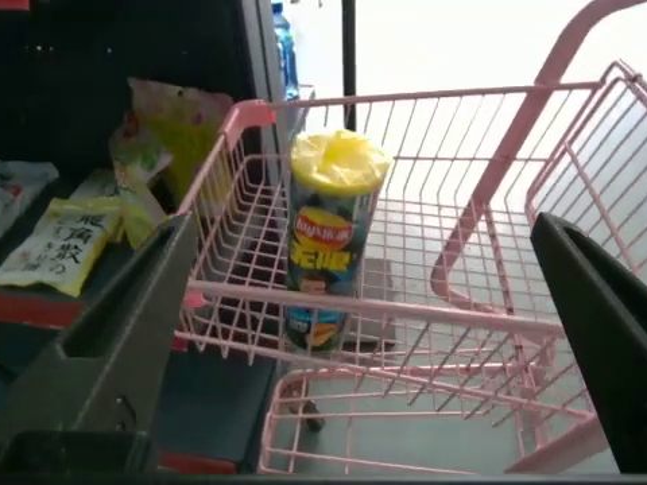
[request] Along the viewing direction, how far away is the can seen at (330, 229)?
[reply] 30.1 cm.
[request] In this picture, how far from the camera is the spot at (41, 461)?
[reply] 6.1 cm.
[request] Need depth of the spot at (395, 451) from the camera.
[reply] 91.1 cm.
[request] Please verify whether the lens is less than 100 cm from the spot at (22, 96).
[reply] Yep.
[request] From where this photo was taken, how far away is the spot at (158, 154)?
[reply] 51.2 cm.
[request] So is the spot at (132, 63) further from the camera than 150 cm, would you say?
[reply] Nope.
